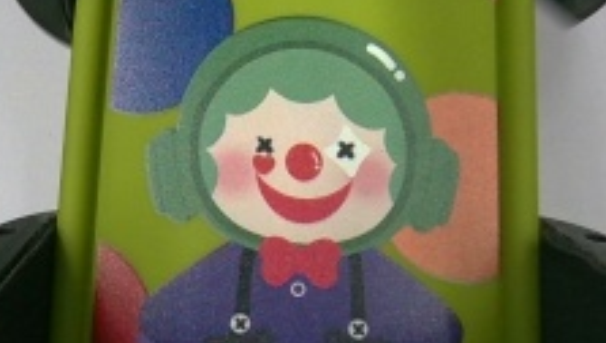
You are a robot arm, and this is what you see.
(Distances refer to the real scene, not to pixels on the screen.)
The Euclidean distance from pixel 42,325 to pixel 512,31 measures seventy-six millimetres.
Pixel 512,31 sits eighty-nine millimetres from the camera.
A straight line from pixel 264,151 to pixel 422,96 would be twenty-four millimetres long.
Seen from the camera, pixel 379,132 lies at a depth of eighty-five millimetres.
